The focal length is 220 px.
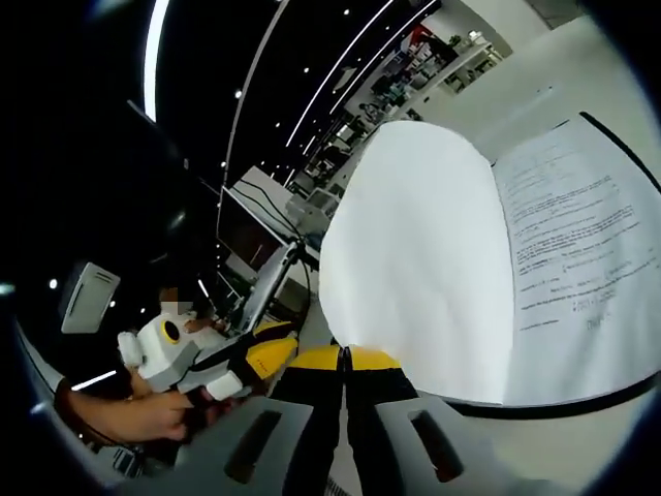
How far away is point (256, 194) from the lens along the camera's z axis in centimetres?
423.2

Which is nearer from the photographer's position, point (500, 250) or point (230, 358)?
point (500, 250)

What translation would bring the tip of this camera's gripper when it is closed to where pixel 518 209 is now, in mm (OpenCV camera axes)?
(179, -106, 38)

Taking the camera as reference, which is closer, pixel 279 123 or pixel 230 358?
pixel 230 358

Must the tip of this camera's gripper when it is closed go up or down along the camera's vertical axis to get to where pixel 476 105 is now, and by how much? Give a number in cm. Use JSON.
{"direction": "up", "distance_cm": 47.8}

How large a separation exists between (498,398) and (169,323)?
29.8 centimetres

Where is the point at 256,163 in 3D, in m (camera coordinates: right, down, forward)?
(-1.936, -2.091, 4.575)

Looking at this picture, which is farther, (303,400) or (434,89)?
(434,89)

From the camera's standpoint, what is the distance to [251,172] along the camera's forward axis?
4.402 meters

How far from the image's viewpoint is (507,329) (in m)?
0.117

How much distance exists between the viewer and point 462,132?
415mm

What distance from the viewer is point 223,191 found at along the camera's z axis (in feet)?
1.626

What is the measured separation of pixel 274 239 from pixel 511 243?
0.505 meters

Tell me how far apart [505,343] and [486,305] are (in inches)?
1.34

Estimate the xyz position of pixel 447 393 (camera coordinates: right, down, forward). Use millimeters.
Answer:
(83, 107, 126)

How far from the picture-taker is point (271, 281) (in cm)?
50.2

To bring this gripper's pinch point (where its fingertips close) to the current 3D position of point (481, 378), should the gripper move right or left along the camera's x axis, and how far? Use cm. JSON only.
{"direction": "right", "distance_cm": 9.8}

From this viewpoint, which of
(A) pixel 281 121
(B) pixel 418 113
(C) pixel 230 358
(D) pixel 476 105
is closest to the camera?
(C) pixel 230 358

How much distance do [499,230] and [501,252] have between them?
25 millimetres

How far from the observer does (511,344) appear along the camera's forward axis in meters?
0.108

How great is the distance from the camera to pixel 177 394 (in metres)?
0.142

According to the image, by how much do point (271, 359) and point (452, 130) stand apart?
0.646m

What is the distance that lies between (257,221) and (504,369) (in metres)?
0.548

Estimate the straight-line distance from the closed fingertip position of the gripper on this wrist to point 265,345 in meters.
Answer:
0.088

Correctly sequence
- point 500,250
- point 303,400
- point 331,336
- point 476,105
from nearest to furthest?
point 303,400, point 500,250, point 331,336, point 476,105

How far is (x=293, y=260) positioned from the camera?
21.71 inches

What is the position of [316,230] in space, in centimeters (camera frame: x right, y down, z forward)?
(-39.9, -38.7, 386.5)
